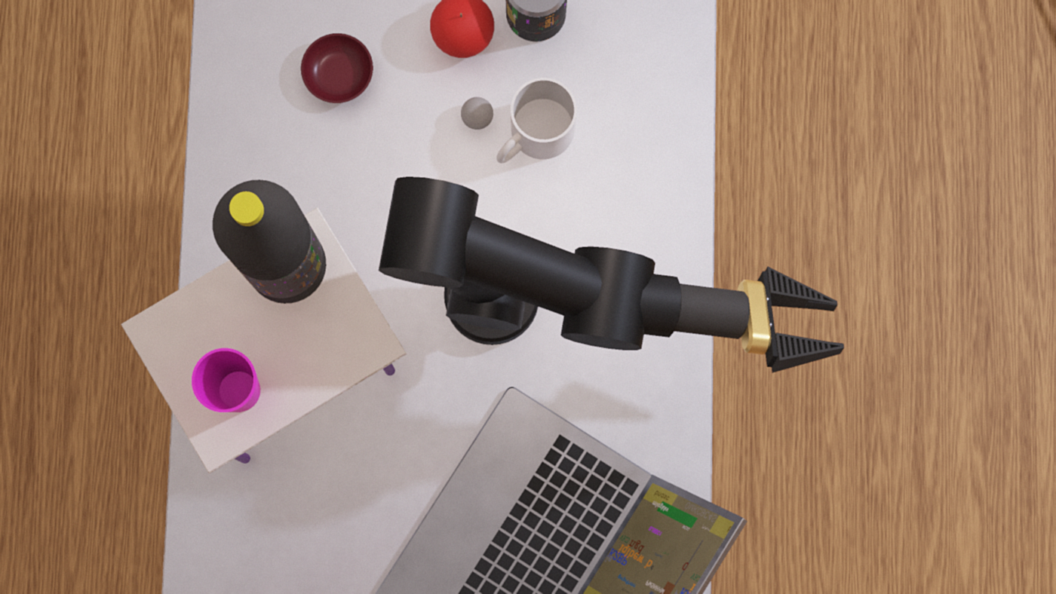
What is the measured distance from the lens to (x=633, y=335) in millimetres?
1948

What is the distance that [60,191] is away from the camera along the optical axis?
3.213 metres

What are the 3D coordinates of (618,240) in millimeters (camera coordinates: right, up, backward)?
(109, 68, -2267)

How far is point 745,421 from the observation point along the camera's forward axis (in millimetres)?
3157

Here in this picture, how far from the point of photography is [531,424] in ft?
7.283

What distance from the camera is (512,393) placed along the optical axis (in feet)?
7.301

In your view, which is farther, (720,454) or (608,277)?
(720,454)

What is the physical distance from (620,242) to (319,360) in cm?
42.4

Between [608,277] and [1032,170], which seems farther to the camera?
[1032,170]

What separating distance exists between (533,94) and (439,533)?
1.760 feet

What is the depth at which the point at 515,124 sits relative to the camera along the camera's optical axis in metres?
2.197

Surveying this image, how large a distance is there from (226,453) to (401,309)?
319 mm

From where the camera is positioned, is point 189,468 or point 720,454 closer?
point 189,468

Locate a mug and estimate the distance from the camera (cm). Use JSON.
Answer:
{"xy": [540, 120], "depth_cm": 228.5}

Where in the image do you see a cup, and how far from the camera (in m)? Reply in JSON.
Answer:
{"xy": [225, 381], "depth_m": 2.043}

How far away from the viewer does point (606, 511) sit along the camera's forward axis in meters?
2.203

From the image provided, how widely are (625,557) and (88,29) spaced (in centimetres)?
159.7

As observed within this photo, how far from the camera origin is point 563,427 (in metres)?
2.219

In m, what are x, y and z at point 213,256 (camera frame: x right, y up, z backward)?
(-0.379, 0.049, -2.262)
